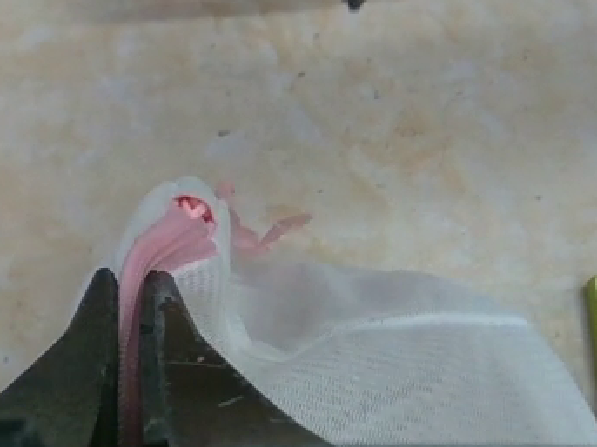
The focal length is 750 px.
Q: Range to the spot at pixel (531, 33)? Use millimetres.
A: 435
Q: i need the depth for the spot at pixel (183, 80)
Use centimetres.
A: 41.1
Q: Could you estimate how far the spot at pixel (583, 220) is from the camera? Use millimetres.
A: 383
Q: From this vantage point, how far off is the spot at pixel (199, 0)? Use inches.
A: 17.3
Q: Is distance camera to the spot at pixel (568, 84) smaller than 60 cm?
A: Yes.
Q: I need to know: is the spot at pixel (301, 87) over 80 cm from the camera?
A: No.
